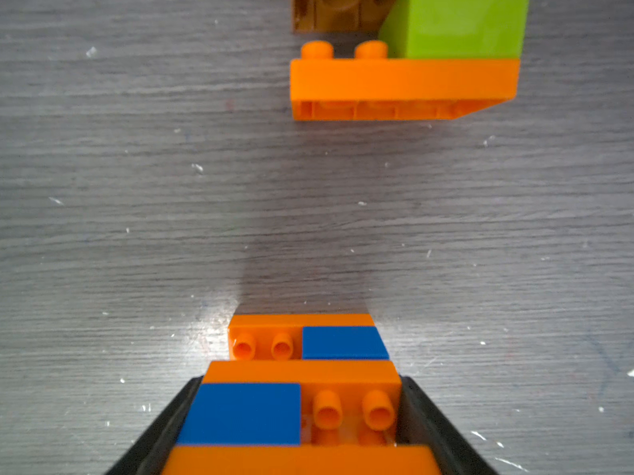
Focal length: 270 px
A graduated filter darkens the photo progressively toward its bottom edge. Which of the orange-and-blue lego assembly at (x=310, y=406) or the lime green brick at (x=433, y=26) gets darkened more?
the orange-and-blue lego assembly
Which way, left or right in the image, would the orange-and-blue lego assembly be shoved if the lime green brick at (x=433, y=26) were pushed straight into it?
left
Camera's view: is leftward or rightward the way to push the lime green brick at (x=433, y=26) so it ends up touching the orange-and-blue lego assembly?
leftward
